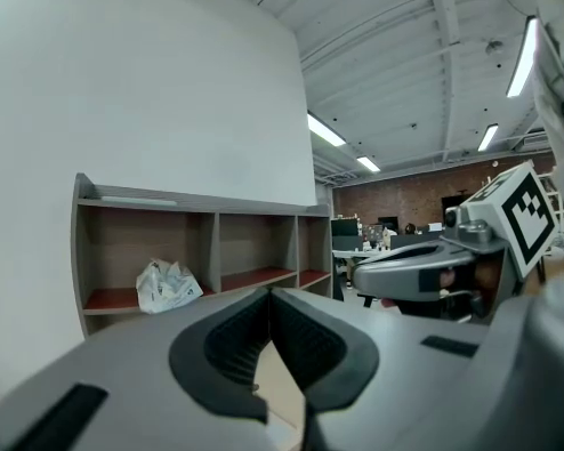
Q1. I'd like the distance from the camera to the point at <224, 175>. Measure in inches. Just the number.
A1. 22.4

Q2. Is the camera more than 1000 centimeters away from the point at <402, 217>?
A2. No

